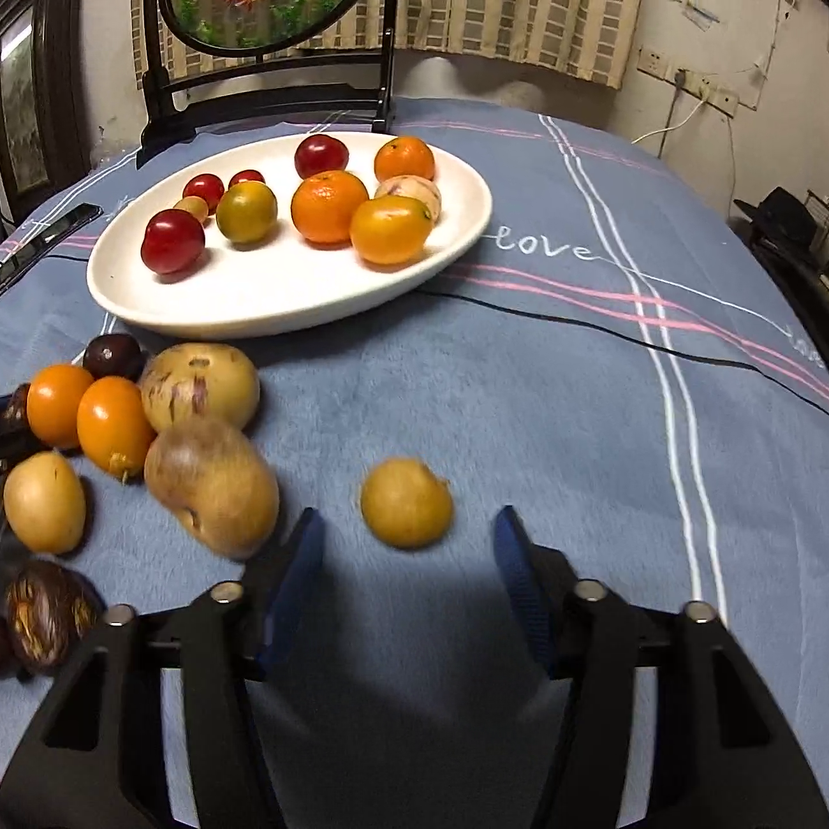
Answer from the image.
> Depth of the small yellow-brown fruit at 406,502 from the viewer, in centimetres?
Around 10.8cm.
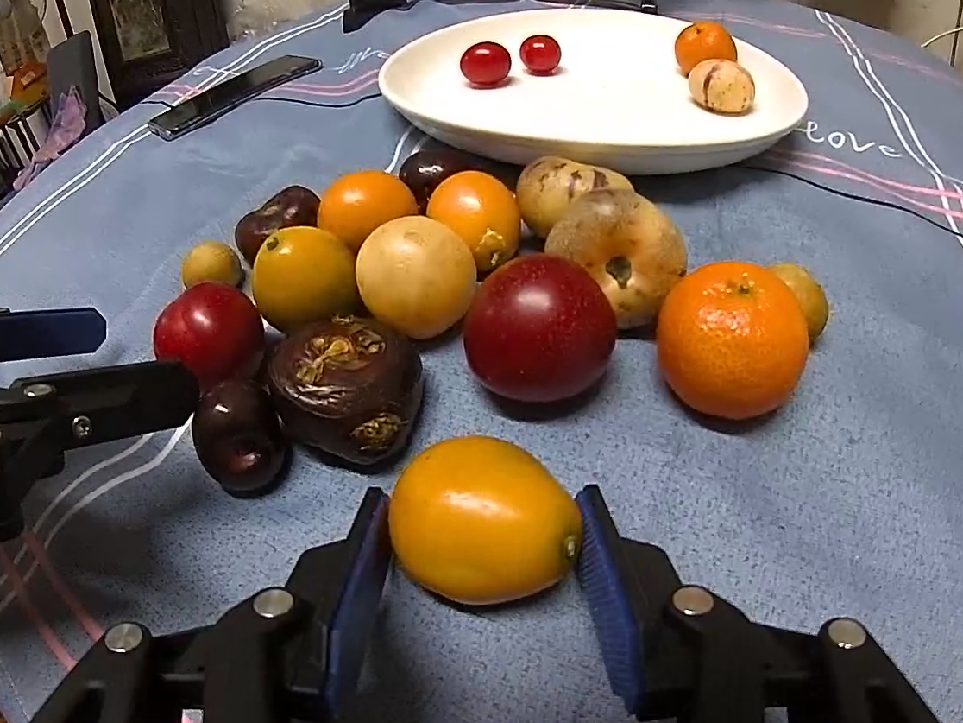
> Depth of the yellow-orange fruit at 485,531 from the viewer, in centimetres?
Around 10.0cm.
